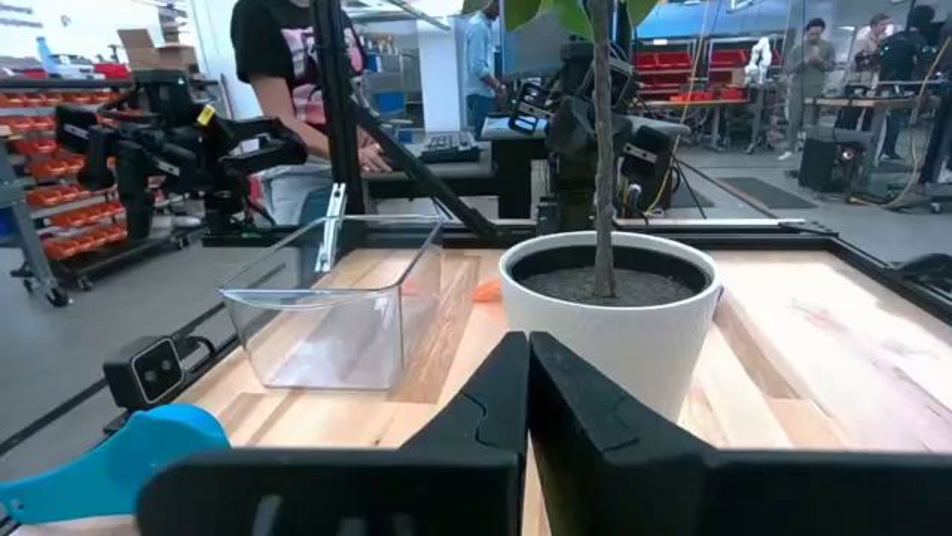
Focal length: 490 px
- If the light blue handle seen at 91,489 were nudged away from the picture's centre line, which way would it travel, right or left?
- left
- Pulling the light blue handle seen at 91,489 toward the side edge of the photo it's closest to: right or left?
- left
